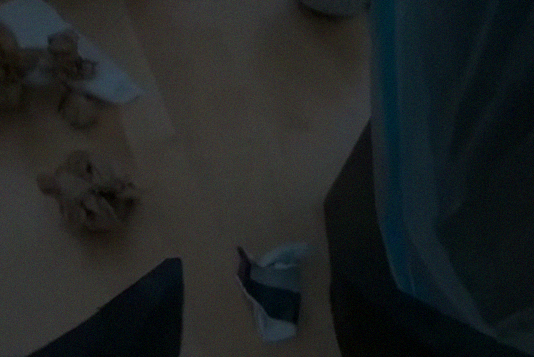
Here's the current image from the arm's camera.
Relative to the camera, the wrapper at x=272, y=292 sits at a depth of 313 mm.
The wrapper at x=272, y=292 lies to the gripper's right.
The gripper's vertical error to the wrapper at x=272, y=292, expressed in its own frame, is 117 mm down.
